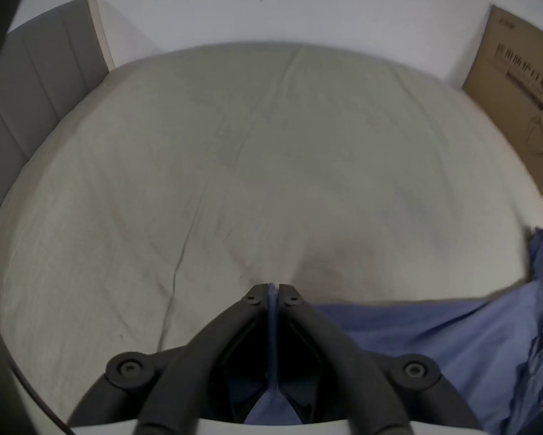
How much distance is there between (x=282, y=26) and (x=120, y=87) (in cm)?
50.9

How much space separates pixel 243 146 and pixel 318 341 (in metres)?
0.19

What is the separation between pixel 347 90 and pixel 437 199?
24.1cm

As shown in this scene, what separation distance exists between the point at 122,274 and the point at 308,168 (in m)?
0.20

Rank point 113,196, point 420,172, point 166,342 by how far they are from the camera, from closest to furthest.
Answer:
1. point 166,342
2. point 113,196
3. point 420,172

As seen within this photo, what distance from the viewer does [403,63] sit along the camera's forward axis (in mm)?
486

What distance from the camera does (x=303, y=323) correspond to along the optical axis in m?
0.08

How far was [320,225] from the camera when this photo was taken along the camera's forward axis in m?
0.16

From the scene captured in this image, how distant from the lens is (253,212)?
16.8cm

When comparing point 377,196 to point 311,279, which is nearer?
point 311,279

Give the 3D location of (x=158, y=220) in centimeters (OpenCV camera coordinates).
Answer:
(-9.9, 0.4, 16.1)

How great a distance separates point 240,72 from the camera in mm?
320

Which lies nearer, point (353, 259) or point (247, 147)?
point (353, 259)

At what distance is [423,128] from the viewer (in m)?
0.25

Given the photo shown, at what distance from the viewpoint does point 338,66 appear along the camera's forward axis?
1.204ft

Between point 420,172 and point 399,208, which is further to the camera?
point 420,172

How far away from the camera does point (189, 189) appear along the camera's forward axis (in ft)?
0.58

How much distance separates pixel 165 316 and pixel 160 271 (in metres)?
0.04

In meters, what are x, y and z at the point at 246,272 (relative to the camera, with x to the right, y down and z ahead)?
(-0.018, 0.041, 0.144)

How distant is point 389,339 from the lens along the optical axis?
123 millimetres

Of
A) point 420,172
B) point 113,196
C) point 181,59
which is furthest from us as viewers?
point 181,59

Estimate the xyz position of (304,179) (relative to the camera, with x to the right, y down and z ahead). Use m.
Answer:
(0.032, -0.035, 0.187)

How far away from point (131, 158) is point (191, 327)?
19.8 cm
